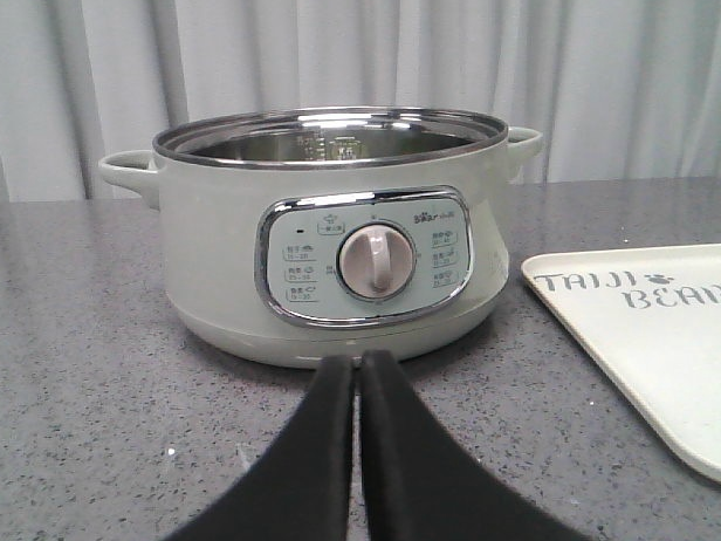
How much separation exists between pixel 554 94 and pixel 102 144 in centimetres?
59.4

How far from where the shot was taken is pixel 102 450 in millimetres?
301

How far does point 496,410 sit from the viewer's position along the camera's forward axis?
12.67 inches

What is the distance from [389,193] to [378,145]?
0.700 feet

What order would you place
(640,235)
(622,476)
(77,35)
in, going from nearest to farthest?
(622,476), (640,235), (77,35)

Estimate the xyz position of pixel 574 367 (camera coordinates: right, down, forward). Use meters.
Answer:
(0.130, 0.059, 0.360)

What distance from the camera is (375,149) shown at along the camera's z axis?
501 mm

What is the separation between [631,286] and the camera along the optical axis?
0.46 m

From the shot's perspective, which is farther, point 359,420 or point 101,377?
point 101,377

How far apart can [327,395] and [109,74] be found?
73.1 centimetres

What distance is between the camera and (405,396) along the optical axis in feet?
0.32

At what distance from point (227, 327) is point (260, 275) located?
4.7 cm

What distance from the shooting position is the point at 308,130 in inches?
19.70

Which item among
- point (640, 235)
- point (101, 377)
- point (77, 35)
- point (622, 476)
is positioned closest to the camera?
point (622, 476)

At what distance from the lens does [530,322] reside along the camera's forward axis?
0.41 metres

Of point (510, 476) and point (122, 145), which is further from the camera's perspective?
point (122, 145)

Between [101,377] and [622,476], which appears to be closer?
[622,476]

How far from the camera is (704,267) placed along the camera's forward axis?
0.49 meters

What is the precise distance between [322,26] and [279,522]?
0.71 metres

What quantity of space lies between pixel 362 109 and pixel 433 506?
1.543ft

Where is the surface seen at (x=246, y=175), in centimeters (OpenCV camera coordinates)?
(-5.9, -5.0, 29.9)

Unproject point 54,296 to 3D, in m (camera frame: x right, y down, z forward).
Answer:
(-0.253, 0.022, 0.481)

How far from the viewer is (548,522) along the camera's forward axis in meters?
0.06
